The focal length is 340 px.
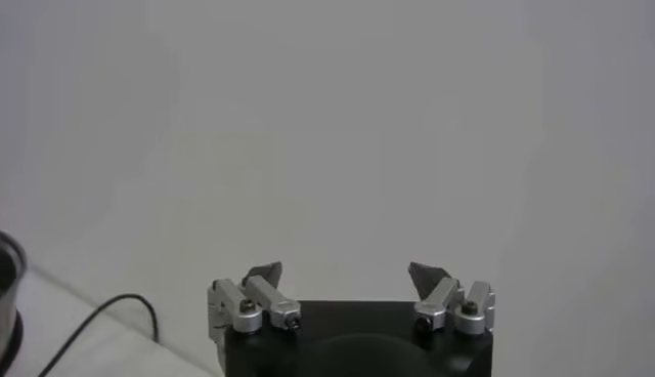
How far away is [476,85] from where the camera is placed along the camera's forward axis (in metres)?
0.335

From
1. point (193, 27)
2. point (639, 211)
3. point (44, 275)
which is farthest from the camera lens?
point (44, 275)

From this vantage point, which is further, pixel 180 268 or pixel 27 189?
pixel 27 189

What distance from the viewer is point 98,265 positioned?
0.583 meters

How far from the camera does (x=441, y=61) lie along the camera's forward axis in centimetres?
34.6

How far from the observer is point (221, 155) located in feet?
1.524

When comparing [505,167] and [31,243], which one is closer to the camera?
[505,167]

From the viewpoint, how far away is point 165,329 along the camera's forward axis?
0.533 m

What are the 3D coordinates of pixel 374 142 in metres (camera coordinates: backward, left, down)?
(-0.379, -0.048, -0.053)

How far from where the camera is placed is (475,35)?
1.091ft

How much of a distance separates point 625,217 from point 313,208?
311mm

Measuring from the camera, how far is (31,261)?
0.659m

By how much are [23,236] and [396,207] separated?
0.756 m

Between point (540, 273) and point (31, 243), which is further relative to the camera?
point (31, 243)

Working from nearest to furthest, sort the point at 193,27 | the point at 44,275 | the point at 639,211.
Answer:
1. the point at 639,211
2. the point at 193,27
3. the point at 44,275

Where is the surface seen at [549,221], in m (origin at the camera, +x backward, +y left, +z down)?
(-0.324, -0.212, 0.031)

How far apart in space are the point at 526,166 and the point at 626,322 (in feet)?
0.555

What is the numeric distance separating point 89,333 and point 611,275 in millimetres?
696

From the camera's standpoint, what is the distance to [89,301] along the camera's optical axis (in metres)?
0.592

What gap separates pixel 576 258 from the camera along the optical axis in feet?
1.048

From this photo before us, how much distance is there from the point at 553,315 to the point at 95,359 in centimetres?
59.6

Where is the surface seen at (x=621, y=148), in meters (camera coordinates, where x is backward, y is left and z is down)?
(-0.295, -0.258, -0.037)

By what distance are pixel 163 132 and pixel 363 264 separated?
0.360 metres
